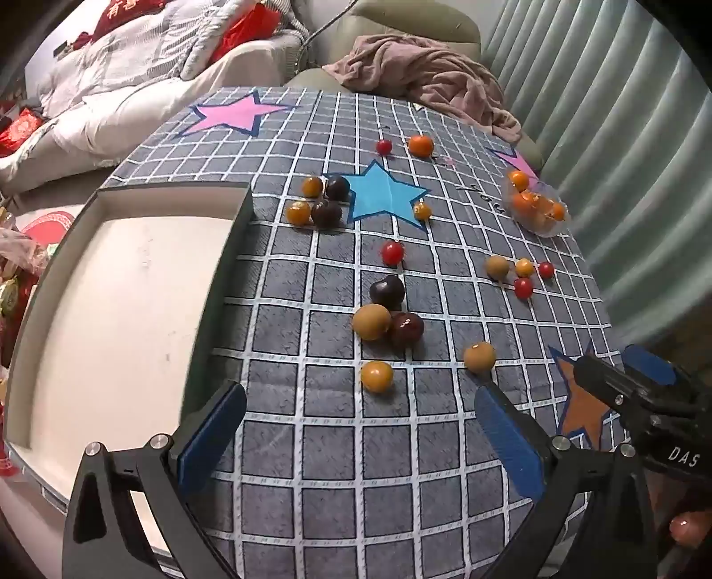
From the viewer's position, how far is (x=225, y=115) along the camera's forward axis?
359mm

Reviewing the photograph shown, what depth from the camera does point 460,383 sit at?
7.94 inches

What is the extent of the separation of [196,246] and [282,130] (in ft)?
0.833

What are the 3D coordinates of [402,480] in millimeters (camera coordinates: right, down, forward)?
(29, 119, 157)

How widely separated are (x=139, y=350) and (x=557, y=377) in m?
0.378

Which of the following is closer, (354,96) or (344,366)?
(344,366)

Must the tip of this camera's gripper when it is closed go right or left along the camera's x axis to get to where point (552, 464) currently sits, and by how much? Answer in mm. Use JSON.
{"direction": "right", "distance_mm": 56}

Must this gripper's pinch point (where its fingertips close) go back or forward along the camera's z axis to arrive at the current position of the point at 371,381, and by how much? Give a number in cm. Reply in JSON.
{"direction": "forward", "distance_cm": 4.5}

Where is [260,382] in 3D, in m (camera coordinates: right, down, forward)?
(-0.067, 0.052, 0.172)

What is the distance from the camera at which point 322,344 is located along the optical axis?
0.197m

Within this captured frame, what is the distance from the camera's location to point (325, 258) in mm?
235

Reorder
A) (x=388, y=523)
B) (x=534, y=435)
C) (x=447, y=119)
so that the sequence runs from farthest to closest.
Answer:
(x=447, y=119) → (x=388, y=523) → (x=534, y=435)

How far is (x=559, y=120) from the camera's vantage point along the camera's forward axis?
66.7 centimetres

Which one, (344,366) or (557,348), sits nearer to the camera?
(344,366)

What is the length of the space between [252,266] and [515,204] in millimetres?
345

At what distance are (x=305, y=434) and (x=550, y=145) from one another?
1221mm

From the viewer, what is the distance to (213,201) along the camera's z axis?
0.227 metres

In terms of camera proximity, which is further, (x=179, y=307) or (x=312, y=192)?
(x=312, y=192)

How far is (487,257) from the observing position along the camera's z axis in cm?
28.1

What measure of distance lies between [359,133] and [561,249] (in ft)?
1.223

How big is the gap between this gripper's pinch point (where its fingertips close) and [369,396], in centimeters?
6.0

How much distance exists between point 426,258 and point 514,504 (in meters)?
0.243

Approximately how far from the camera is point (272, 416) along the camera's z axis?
0.163m

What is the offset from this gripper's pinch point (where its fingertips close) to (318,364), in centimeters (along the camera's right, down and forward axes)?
(-2.8, 0.7, 5.8)

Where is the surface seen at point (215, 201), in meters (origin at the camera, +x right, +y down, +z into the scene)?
(-0.140, -0.101, 0.227)

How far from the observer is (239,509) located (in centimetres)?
12.6

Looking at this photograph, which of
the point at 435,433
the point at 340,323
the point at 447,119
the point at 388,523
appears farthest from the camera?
the point at 447,119
